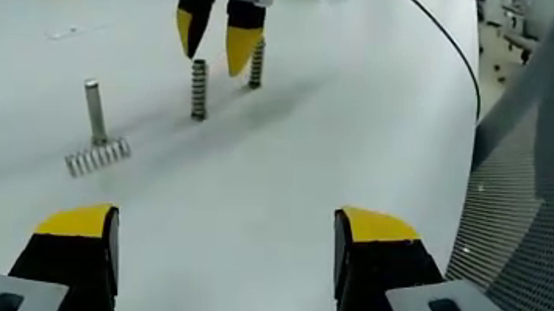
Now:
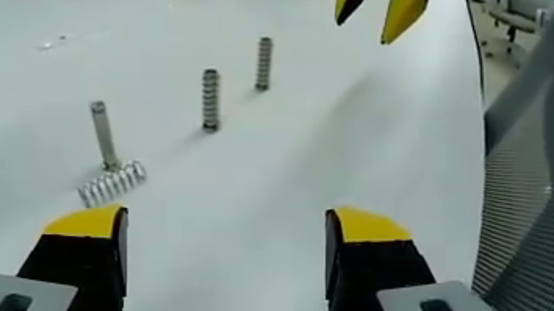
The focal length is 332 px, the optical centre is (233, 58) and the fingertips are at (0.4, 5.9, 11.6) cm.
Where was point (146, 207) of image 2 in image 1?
[134, 188]
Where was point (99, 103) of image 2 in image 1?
[92, 80]
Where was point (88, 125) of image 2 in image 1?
[81, 102]
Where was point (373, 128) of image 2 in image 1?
[367, 129]
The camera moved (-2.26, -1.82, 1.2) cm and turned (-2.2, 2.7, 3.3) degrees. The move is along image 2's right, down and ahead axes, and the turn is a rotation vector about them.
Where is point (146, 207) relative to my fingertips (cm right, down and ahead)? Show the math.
In image 1: (134, 188)
Lens distortion: too large to triangulate
Estimated depth ≈ 20.8 cm
Right of the camera ≈ -6.0 cm
Down from the camera ≈ 10.4 cm
Offset = (right, down, depth) - fingertips = (-6.0, 10.4, 20.8) - (0.4, 5.9, 11.6) = (-6.4, 4.5, 9.2) cm
If I closed now, would that point be between the fingertips? no
